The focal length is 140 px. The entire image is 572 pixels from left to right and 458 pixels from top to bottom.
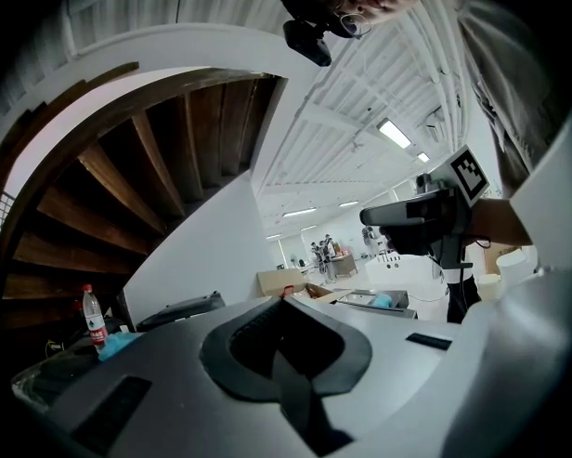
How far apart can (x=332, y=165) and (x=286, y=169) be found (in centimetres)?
103.3

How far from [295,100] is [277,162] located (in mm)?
796

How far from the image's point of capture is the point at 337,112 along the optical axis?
135.1 centimetres

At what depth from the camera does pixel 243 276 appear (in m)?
1.48

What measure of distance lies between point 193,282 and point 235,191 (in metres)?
1.16

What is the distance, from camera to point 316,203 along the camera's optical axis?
4.52 meters

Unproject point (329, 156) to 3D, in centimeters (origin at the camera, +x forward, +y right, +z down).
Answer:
(229.8, 77.7, -129.6)

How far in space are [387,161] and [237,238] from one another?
3948mm

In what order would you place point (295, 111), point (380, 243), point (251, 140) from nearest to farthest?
point (295, 111)
point (251, 140)
point (380, 243)

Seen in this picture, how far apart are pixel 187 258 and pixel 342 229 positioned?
5.50 m

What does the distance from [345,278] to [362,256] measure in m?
1.10

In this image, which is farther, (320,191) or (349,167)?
(320,191)

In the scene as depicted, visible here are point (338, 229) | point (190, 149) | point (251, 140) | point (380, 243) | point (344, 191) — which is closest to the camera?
point (190, 149)

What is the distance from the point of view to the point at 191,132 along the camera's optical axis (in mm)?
705

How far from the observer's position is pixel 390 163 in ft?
10.41

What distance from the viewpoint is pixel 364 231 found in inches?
201.03

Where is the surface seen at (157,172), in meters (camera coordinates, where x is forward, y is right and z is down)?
(0.628, -0.773, -0.344)

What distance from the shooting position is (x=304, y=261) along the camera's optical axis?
5.62m

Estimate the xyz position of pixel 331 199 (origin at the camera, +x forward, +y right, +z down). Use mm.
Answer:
(4555, 1547, -1000)

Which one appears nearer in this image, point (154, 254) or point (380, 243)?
point (154, 254)

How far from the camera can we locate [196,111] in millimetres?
627

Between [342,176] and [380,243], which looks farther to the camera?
[380,243]

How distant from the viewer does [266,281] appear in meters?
1.50
